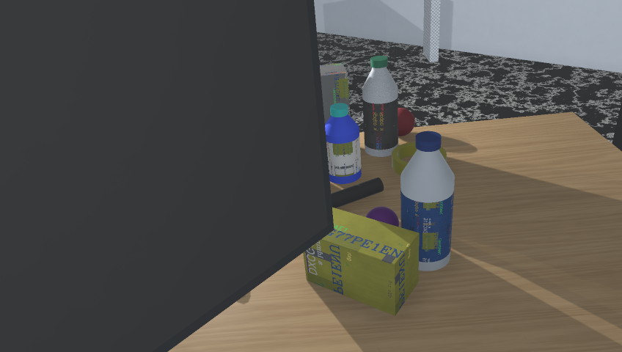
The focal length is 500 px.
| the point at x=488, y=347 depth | 21.4 inches |
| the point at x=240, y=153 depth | 15.6 inches |
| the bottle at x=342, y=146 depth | 32.7 inches |
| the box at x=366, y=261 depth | 22.8 inches |
